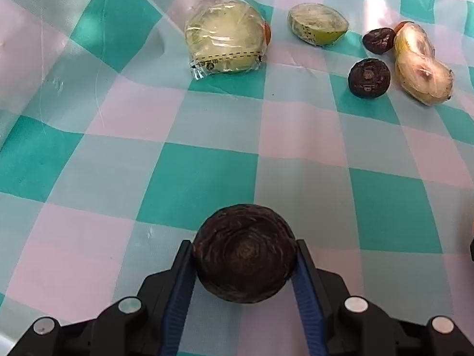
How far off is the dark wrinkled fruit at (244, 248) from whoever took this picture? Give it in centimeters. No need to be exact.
Maybe 10 centimeters.
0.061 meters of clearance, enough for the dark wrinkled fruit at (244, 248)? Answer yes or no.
Yes.
